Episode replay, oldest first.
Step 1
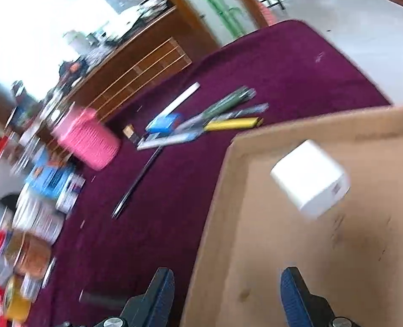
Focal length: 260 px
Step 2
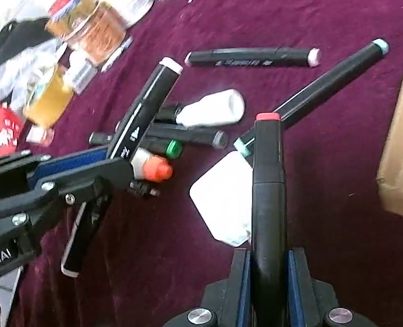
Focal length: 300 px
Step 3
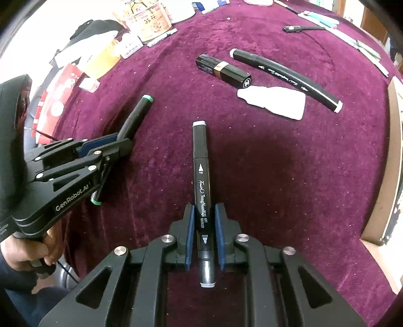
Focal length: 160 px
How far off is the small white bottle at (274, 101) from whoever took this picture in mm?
Looks like 116 millimetres.
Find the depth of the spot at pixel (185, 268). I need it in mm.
Looks like 66 millimetres.
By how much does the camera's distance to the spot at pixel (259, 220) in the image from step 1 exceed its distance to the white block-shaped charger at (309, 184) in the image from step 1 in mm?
Looks like 40 millimetres.
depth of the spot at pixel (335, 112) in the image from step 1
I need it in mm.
Its depth is about 270 millimetres.
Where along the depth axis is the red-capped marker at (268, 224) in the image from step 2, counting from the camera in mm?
It's roughly 114 millimetres from the lens.
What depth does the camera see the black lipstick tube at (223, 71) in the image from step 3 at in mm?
It's about 139 millimetres away.
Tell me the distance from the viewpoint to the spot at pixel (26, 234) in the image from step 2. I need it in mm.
Around 109 millimetres.
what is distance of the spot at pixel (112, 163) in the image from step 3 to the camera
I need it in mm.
Somewhere near 147 millimetres.
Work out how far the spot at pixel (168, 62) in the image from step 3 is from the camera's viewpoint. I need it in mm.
The depth is 185 millimetres.
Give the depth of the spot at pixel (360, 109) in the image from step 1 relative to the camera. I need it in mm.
Approximately 251 millimetres.
